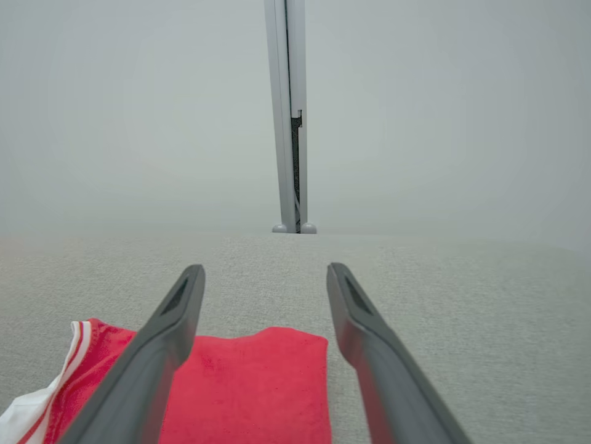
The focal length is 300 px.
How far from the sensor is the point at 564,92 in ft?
1.68

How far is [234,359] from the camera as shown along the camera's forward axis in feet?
0.70

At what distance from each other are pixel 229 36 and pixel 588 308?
0.58 metres

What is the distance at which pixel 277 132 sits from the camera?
565 millimetres

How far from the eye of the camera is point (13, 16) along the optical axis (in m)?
0.47

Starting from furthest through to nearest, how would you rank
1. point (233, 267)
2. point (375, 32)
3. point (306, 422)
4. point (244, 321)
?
point (375, 32) → point (233, 267) → point (244, 321) → point (306, 422)

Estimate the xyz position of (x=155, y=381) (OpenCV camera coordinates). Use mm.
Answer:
(-30, 34, 61)

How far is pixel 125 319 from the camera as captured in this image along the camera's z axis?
0.28m

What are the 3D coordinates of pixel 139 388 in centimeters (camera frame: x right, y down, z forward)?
(-3.1, 3.3, 5.7)

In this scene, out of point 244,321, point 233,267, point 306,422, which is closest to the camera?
point 306,422

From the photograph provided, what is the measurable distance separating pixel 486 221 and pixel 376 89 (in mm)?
340

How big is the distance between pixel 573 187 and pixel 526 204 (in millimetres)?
79

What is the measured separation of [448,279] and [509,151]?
0.35 metres

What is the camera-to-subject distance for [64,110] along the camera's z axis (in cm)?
55.0

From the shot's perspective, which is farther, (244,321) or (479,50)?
(479,50)

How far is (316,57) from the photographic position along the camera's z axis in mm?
503

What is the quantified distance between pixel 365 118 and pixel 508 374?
42.6cm

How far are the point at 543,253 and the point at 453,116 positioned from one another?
0.26 meters

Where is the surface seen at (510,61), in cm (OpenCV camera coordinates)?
(33.3, -24.9, 49.8)

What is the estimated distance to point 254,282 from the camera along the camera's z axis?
338 millimetres

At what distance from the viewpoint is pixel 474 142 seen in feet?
1.84

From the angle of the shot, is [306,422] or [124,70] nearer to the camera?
[306,422]

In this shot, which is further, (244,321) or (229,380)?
(244,321)
